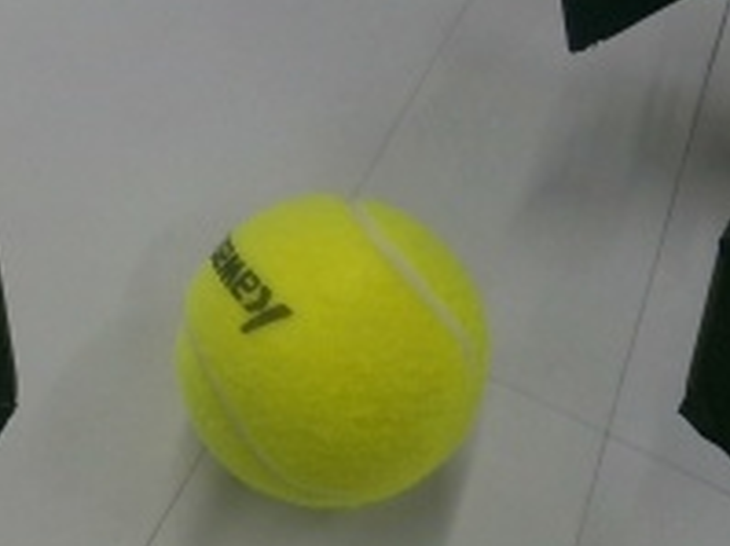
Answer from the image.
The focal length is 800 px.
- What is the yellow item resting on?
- The yellow item is resting on a light grey tiled surface.
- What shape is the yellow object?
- Round, like a sphere
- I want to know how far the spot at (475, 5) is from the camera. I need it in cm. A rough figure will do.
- about 32 centimetres
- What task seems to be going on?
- Picking up a tennis ball
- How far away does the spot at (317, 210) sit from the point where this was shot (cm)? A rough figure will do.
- about 16 centimetres
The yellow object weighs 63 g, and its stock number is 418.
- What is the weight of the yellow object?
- 63 g
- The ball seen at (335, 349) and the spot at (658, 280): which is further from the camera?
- the spot at (658, 280)
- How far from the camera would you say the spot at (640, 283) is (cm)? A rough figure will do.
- about 25 centimetres
